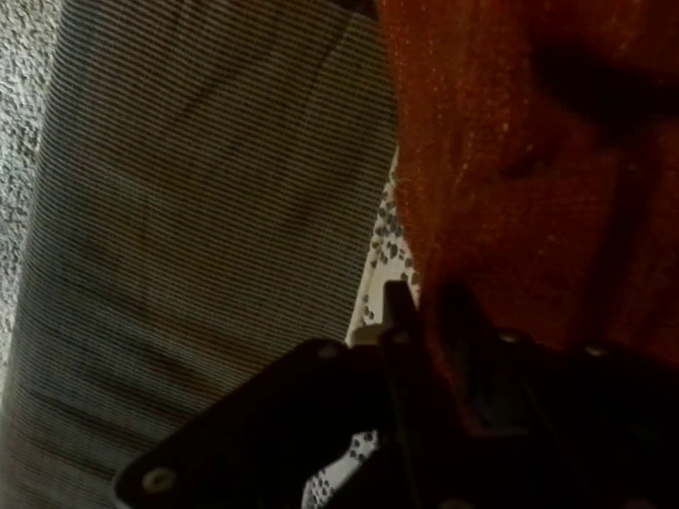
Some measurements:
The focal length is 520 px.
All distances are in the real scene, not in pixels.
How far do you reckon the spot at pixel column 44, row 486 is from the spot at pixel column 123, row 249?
0.292 meters.
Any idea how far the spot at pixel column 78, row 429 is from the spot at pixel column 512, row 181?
0.514 meters.
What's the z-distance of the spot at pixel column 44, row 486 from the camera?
0.547 meters.
